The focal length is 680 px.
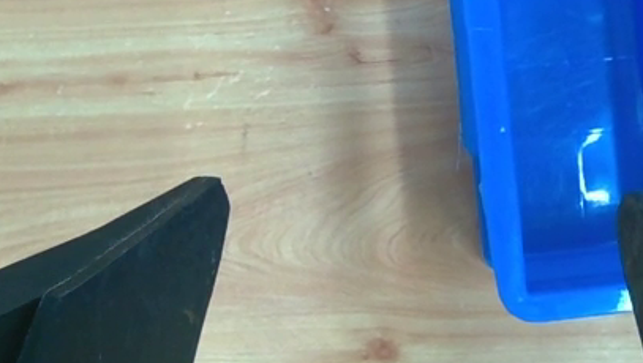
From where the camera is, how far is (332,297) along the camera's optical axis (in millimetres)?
336

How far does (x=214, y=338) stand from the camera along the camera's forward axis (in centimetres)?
34.3

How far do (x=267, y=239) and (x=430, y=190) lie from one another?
81 mm

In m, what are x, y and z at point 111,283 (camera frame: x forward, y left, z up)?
(0.104, 0.029, -0.014)

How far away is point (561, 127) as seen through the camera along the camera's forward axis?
316mm

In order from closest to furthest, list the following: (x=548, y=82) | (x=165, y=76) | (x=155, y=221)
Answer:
(x=155, y=221) → (x=548, y=82) → (x=165, y=76)

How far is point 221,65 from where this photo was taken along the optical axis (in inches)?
13.19

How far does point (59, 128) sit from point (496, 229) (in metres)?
0.217

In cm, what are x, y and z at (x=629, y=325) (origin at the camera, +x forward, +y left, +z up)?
(32.2, -15.0, -7.1)

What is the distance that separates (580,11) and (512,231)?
0.134m

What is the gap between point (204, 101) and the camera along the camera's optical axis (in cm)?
33.7

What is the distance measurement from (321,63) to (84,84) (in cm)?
11.4

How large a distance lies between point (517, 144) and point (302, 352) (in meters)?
0.143

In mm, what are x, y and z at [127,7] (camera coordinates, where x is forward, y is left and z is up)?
(338, 92, 85)

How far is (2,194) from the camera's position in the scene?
34.9 centimetres

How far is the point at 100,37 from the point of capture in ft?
1.116

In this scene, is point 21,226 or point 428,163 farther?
point 21,226

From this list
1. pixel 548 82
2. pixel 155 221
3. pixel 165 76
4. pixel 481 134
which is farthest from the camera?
pixel 165 76

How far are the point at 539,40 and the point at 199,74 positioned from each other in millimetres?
165

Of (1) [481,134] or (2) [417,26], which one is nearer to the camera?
(1) [481,134]

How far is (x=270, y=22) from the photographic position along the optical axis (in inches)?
13.04

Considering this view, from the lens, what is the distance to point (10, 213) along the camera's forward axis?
0.349 meters
